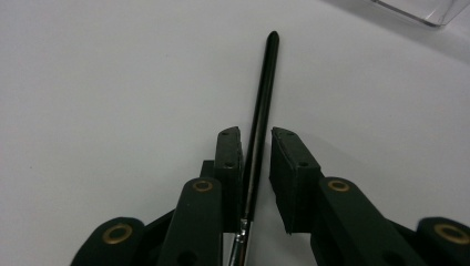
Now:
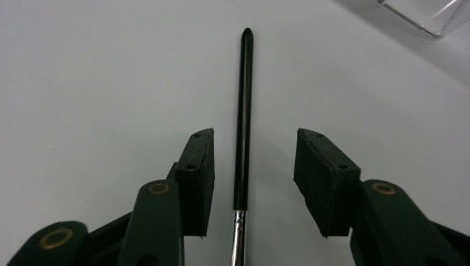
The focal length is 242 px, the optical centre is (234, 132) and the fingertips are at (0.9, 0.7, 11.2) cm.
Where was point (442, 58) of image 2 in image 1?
[449, 46]
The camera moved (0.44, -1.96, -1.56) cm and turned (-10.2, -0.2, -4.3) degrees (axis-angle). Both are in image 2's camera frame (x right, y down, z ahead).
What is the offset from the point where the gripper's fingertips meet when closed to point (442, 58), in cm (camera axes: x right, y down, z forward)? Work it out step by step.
In image 1: (449, 46)
Lens distortion: small
Corrected for the turn = (449, 46) rotated by (10.2, 0.2, 4.3) degrees = (476, 12)
Shift in y = 12 - 58 = -46 px
Pixels from centre = 12 - 132 = -120 px
Depth = (focal length × move down - pixels from centre × move ahead) / shift = (242 × (-1.96) - (-120) × (-1.56)) / (-46) = (-474.32 - 187.2) / (-46) = -661.52 / (-46) = 14.4 cm
Right of the camera ≈ 12.5 cm
Down from the camera ≈ -4.5 cm
From the fingertips = (right, down, depth) - fingertips = (12.5, -4.5, 14.4) - (0.9, 0.7, 11.2) = (11.6, -5.2, 3.2) cm
Would closing now pinch that exact spot? no
